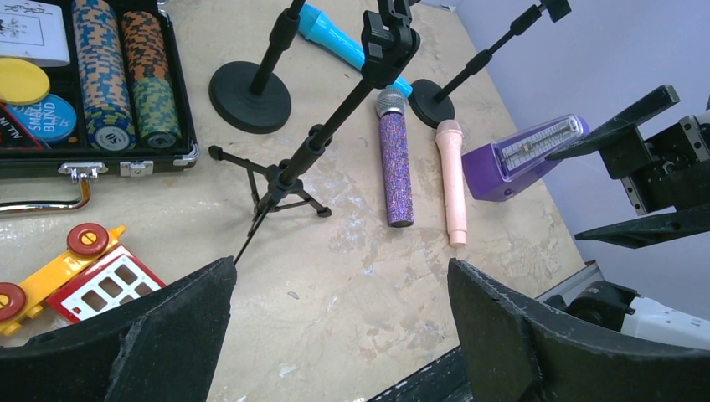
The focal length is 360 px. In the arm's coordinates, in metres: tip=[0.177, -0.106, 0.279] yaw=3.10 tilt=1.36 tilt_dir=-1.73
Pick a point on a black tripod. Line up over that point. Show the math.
Black tripod: pixel (390, 45)
Going straight down, the gripper lands at: (212, 339)
Offset right in the picture ~ 0.021 m
Offset up in the picture ~ 0.130 m
Picture right, in the arm's axes = (cos(yaw), sin(yaw)) = (cos(3.10), sin(3.10)) = (-0.999, 0.042)
Picture up, in the arm's axes = (-sin(yaw), cos(yaw)) = (-0.042, -0.999)
Move = offset right * picture right + offset up * picture up = 0.021 * (-0.999, 0.042) + 0.130 * (-0.042, -0.999) = (-0.026, -0.129) m
Goal = tip + move = (0.177, -0.106) + (-0.026, -0.129) = (0.151, -0.235) m
Length of the move = sqrt((-0.026)**2 + (-0.129)**2) = 0.132 m
Already lined up (within 0.02 m)? 0.132 >= 0.02, so no
